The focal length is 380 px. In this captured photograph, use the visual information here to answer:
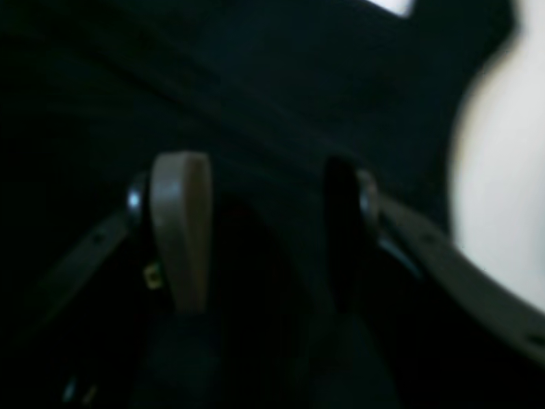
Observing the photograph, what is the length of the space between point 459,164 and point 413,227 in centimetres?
9.3

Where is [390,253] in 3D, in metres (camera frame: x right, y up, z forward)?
(0.025, -0.011, 0.080)

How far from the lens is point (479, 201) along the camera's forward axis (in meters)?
0.16

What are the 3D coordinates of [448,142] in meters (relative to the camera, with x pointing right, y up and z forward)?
(0.071, 0.025, 0.153)

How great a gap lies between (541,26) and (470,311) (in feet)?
0.55

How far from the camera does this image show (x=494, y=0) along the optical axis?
0.16 m

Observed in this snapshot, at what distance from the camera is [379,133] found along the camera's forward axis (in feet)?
0.47

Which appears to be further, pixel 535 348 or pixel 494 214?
pixel 494 214

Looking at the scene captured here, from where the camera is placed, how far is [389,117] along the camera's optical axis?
0.469 ft

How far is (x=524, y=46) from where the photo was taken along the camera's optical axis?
165 millimetres

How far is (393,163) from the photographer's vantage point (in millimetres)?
142

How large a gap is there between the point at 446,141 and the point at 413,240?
0.296ft

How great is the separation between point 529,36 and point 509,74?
0.02 metres

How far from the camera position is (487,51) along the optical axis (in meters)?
0.16

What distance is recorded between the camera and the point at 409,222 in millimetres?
85

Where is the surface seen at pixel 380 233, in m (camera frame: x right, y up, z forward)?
(0.024, -0.007, 0.085)

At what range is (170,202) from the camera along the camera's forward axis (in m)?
0.08

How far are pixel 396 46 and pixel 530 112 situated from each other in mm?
71

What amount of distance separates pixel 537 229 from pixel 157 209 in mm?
165
